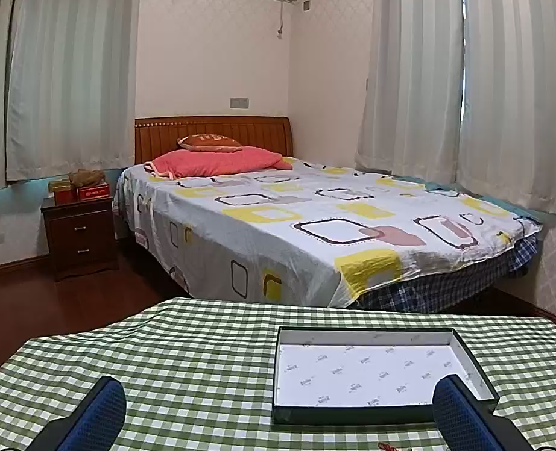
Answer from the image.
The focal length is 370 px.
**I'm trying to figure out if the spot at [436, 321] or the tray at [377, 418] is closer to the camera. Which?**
the tray at [377, 418]

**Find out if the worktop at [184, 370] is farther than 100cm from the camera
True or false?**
false

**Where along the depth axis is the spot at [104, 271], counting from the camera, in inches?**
about 87.4in

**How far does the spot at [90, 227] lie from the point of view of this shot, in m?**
about 2.107m

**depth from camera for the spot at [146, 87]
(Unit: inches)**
about 98.4in

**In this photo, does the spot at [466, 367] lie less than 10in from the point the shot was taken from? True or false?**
false

